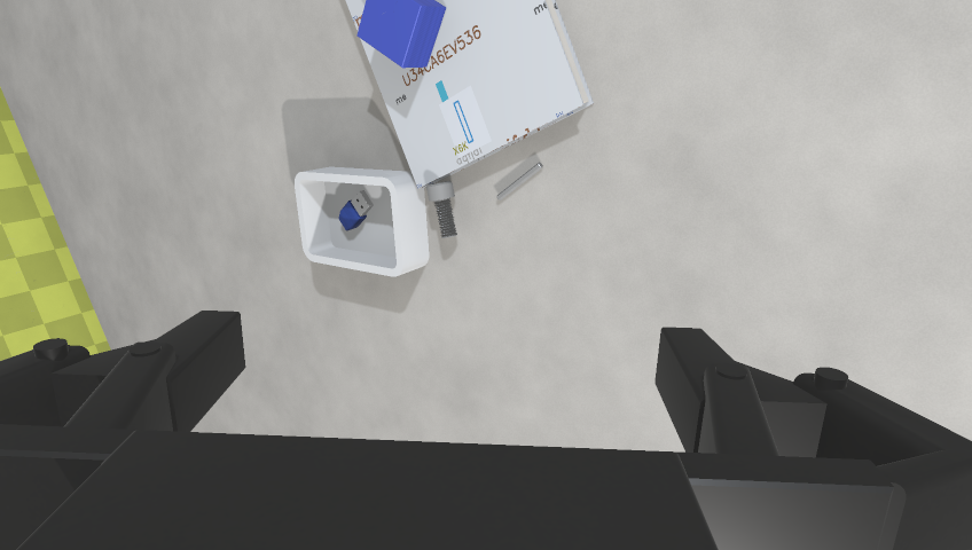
<question>how much distance between gripper fingers and the USB stick
Reply in plain English.</question>
<answer>Roughly 318 mm.</answer>
<question>How much does the wrist need to advance for the fingertips to be even with the bolt? Reply in plain English.</question>
<answer>Approximately 259 mm.</answer>
<question>Work out where to send the fingers, relative to themselves, to reach the block. Reply in plain English.</question>
<answer>44 mm to the left, 66 mm up and 246 mm forward in the gripper frame.</answer>
<question>How do I get my jaws over to the surface at [518, 355]? Need all three directions. Reply in plain English.</question>
<answer>Head 18 mm to the right, 116 mm down and 243 mm forward.</answer>
<question>Lateral shift needed to align the end effector with the tray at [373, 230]? Reply in plain English.</question>
<answer>78 mm to the left, more or less.</answer>
<question>how far left or right do the fingers have to go to be in line with the bolt
Reply in plain English.</question>
<answer>Best guess: 27 mm to the left.</answer>
<question>Relative to where the hand is now, is the driver bit left or right? Reply in plain English.</question>
<answer>Hmm, right.</answer>
<question>Can you tell me how I should move the hand, sideways, vertically and forward or back, to get to the surface at [303, 49]? Reply in plain English.</question>
<answer>Looks like 125 mm to the left, 56 mm up and 339 mm forward.</answer>
